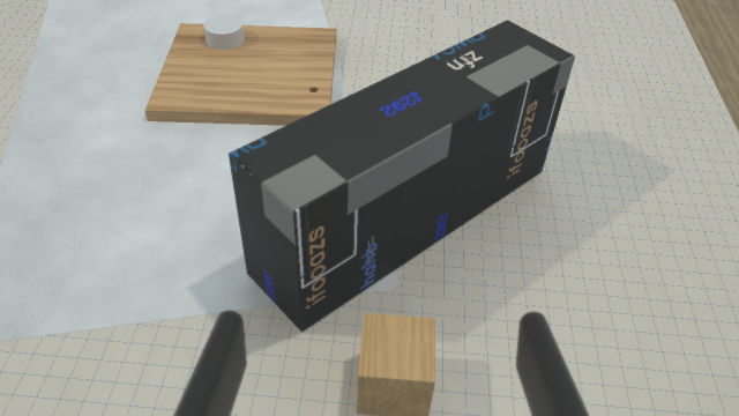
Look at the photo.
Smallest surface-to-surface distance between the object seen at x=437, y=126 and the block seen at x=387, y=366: 28mm
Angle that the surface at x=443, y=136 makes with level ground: 89°
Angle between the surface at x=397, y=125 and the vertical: 90°
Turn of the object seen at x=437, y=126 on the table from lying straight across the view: 41°
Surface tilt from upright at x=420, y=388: 0°
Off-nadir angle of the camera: 45°
